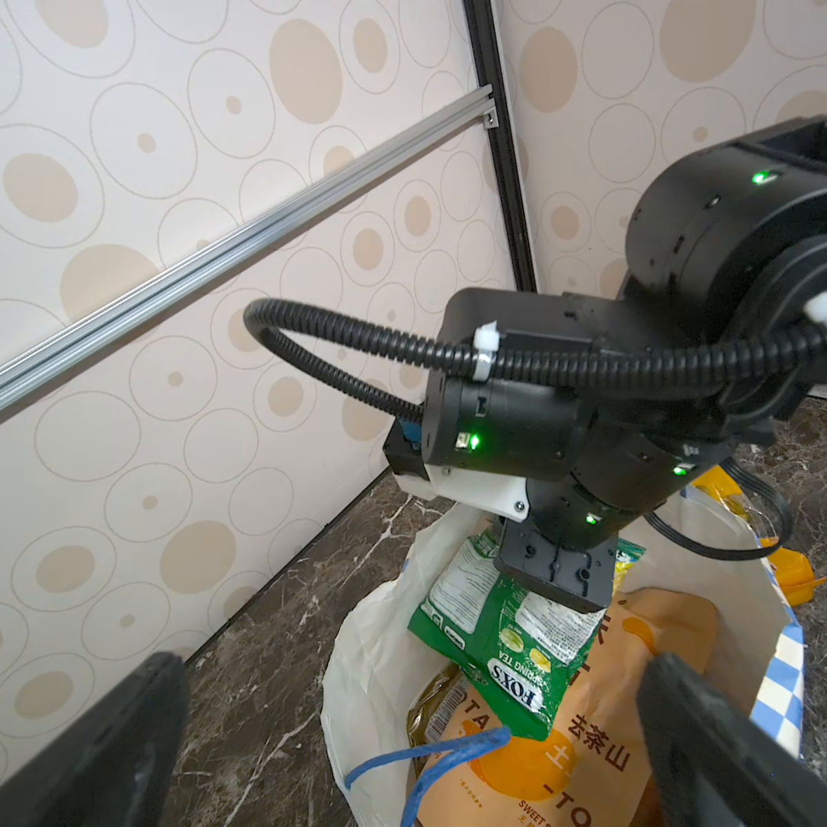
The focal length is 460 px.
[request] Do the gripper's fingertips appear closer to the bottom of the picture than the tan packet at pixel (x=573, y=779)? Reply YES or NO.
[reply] NO.
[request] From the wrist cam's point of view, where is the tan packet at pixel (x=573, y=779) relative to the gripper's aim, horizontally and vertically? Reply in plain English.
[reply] Aligning the claw with the tan packet at pixel (x=573, y=779) in the tool frame takes 114 mm right and 272 mm down.
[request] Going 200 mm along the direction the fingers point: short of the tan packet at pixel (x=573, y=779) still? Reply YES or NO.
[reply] NO.
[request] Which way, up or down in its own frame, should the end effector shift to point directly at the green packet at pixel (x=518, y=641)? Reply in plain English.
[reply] For pointing at the green packet at pixel (x=518, y=641), the required vertical shift in the tool frame is down.
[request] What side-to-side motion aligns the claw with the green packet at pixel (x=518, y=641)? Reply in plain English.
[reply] The lateral offset of the green packet at pixel (x=518, y=641) from the gripper fingertips is 76 mm right.
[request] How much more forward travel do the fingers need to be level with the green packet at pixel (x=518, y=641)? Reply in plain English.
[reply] Depth-wise, along the approach, the green packet at pixel (x=518, y=641) lies in front of the fingers by 162 mm.
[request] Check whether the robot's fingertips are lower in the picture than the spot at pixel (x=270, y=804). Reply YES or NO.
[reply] NO.
